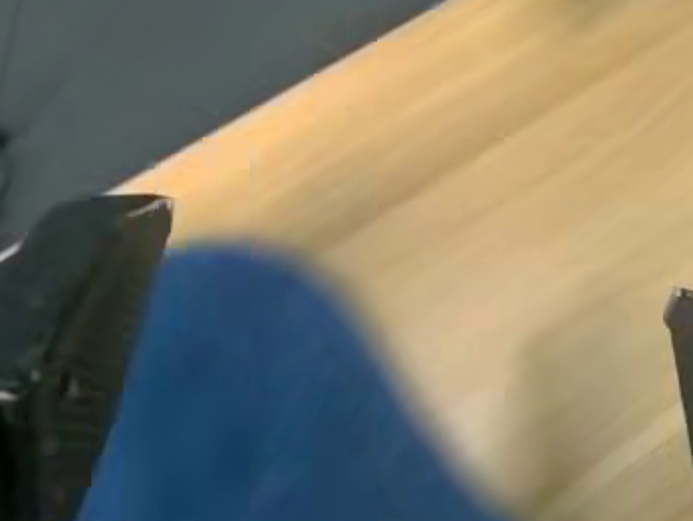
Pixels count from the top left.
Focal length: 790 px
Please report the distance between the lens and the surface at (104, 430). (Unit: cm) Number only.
7.8
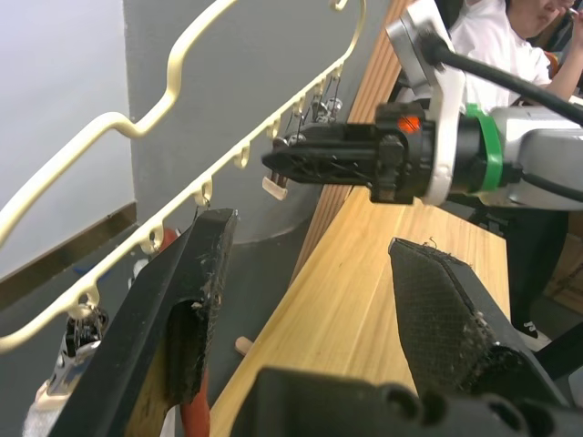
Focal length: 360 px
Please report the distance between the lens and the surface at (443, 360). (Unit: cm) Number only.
6.9
